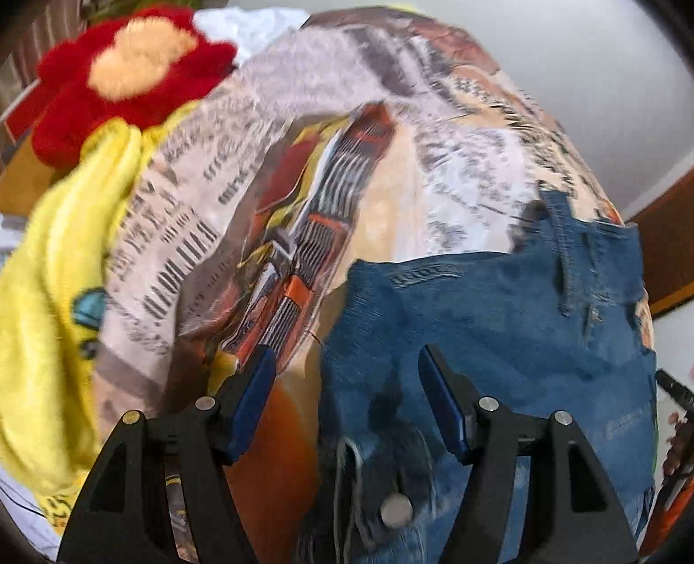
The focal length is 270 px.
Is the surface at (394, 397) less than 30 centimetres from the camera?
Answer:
Yep.
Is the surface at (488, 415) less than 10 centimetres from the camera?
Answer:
Yep.
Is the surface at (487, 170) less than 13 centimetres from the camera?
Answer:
Nope.
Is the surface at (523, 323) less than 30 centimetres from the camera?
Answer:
Yep.
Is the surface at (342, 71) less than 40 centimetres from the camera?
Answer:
Yep.
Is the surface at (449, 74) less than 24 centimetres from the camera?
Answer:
Nope.
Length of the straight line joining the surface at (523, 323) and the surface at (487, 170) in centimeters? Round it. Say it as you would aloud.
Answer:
Fourteen centimetres.
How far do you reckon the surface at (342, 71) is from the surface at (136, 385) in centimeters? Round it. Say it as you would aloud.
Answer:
Thirty-seven centimetres.
